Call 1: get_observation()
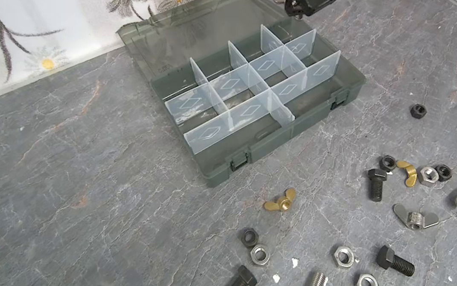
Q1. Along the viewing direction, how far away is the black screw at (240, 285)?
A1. 34.1 cm.

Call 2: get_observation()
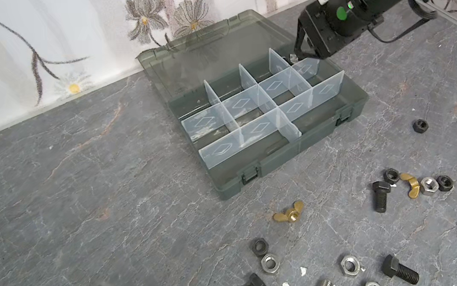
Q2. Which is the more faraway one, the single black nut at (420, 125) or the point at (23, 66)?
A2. The point at (23, 66).

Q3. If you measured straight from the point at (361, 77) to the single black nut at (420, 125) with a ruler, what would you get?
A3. 14.4 cm.

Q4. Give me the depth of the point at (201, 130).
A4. 51.6 cm.

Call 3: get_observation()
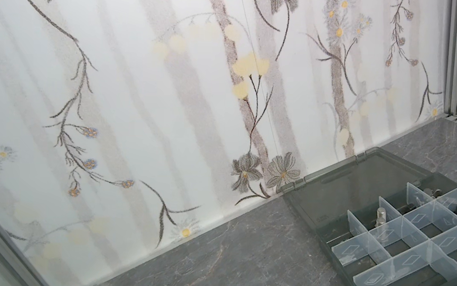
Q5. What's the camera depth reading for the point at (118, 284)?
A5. 65.4 cm.

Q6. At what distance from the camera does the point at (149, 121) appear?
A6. 63.3 cm.

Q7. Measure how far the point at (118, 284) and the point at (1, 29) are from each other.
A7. 50.0 cm.

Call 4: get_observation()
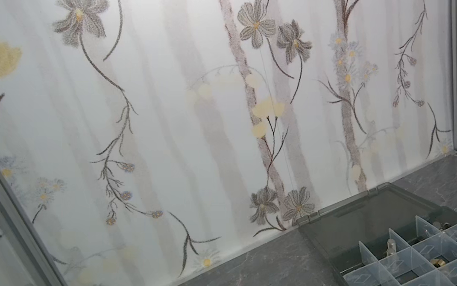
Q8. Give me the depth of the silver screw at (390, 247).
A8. 55.5 cm.

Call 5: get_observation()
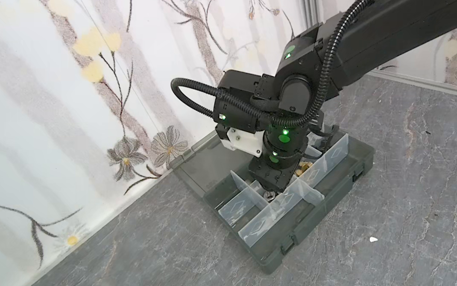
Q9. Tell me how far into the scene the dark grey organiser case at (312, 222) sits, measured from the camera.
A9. 48.7 cm.

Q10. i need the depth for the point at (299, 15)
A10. 92.7 cm.

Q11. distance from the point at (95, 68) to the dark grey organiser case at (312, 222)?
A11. 52.0 cm.

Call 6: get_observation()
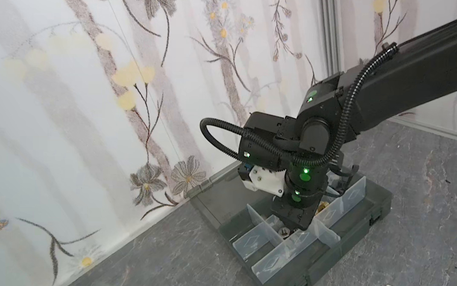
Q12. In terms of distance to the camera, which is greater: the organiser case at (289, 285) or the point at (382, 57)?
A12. The organiser case at (289, 285).

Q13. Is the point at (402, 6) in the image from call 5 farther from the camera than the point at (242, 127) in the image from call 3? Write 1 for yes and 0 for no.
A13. 0

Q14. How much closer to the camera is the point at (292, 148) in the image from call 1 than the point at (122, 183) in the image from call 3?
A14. 21.7 cm.

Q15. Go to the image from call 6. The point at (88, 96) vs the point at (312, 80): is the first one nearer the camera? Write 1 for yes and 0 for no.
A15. 1

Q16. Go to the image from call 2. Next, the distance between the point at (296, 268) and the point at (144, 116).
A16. 37.6 cm.

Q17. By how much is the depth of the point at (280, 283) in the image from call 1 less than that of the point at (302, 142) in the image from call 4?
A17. 42.5 cm.

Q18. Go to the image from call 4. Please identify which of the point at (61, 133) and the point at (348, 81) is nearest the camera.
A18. The point at (61, 133).

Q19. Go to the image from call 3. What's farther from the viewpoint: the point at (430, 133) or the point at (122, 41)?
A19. The point at (430, 133).

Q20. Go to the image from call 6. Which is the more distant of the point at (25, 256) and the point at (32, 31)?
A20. The point at (25, 256).

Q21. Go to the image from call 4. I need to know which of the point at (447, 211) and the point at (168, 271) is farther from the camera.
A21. The point at (168, 271).

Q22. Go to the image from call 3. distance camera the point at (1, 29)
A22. 51.4 cm.

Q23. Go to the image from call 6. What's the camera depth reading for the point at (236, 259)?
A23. 57.0 cm.

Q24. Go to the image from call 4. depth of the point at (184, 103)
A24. 68.2 cm.

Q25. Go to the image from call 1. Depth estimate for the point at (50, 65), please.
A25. 60.7 cm.

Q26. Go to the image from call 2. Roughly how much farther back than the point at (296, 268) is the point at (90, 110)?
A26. 21.7 cm.

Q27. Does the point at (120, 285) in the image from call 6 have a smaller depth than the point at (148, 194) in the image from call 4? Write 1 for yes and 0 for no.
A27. 1

